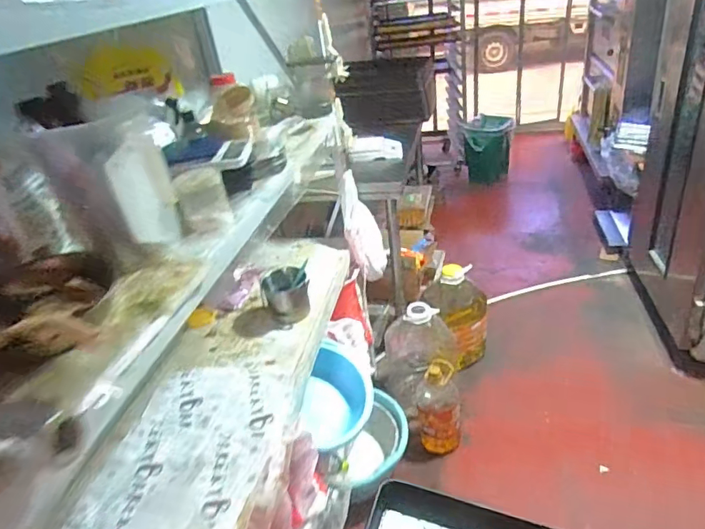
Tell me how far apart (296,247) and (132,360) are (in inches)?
44.43

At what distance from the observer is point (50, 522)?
1006 mm

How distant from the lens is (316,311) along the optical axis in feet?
4.839

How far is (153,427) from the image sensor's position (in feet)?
3.869

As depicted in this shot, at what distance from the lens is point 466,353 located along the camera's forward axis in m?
2.157

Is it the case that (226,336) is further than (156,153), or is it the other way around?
(226,336)

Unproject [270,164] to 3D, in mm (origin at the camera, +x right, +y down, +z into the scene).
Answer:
(-191, -233, 1185)

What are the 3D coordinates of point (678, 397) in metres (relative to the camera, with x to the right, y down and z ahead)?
(1.282, 0.524, 1.920)

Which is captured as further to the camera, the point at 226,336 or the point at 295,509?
the point at 226,336

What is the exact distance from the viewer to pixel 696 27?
1823 mm

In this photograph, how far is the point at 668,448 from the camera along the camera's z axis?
163.4 cm

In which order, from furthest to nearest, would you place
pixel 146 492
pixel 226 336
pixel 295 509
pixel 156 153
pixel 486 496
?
pixel 486 496, pixel 226 336, pixel 295 509, pixel 146 492, pixel 156 153

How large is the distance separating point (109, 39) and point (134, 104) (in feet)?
1.237

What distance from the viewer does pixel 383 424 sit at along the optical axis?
69.71 inches

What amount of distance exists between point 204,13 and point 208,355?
1.065 metres

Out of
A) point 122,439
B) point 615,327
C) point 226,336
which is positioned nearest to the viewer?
point 122,439

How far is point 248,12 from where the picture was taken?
156.9cm

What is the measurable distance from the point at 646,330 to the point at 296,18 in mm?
1966

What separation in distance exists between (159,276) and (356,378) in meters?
0.865

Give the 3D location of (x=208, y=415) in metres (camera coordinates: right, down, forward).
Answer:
(-0.339, 0.356, 1.201)

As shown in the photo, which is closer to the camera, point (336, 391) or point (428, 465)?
point (336, 391)

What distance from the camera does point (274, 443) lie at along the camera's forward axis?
1094 millimetres

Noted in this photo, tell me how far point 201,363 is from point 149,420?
0.211 metres
